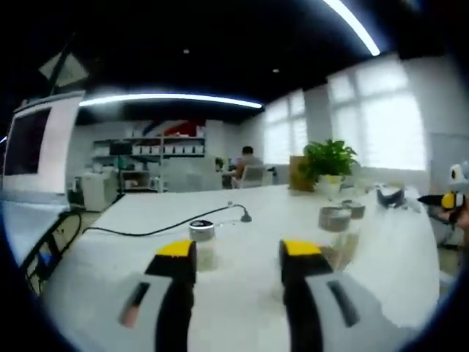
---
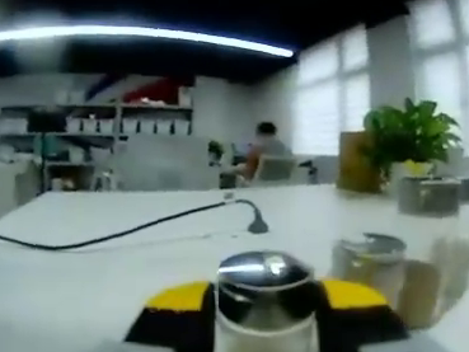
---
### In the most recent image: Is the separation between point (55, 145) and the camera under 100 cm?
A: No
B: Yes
A

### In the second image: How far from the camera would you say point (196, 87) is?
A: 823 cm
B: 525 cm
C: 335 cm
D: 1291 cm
B

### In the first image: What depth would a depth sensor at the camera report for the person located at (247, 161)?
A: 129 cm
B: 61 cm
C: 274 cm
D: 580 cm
C

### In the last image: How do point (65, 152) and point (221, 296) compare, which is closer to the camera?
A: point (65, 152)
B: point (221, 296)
B

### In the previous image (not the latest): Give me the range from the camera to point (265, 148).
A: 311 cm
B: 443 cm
B

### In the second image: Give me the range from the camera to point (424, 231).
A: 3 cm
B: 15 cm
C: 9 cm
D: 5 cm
B

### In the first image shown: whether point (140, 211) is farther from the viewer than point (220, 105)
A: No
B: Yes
A

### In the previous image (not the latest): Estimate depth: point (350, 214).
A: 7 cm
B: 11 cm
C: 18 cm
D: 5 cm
C

